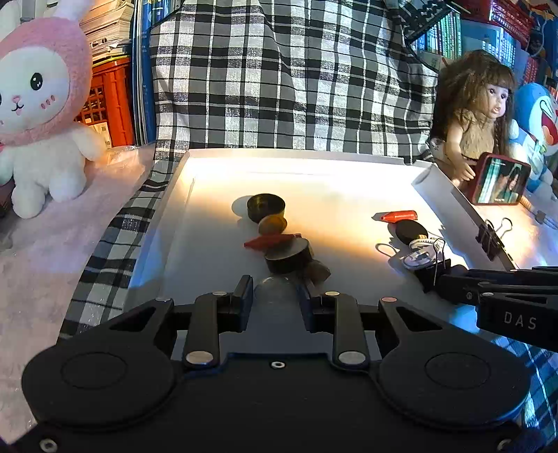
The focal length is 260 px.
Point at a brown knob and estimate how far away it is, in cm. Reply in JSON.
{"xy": [273, 224], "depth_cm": 20.6}
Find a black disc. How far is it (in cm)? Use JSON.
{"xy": [289, 258], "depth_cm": 17.0}
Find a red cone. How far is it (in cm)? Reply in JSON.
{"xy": [270, 241], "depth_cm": 19.6}
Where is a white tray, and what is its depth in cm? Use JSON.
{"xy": [331, 181], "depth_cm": 27.8}
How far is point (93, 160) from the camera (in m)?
0.274
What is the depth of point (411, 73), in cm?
29.5
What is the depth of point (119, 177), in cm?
27.5
